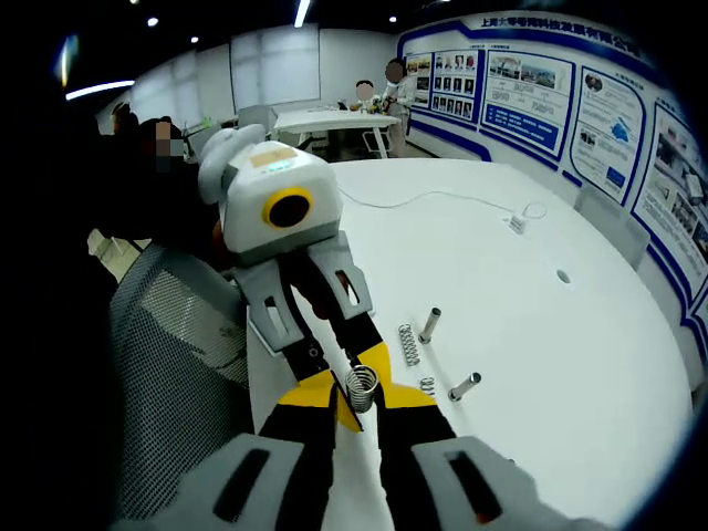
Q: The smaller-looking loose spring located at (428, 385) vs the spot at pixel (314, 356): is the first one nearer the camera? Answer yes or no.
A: no
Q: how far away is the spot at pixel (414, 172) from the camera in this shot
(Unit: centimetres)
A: roughly 70.1 cm
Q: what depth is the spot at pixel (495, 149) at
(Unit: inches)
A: roughly 82.6 in
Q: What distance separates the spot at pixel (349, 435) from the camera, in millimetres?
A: roughly 197 mm
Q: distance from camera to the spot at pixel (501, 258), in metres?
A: roughly 0.395 m
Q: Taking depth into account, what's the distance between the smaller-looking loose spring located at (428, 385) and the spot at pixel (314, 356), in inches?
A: roughly 6.6 in
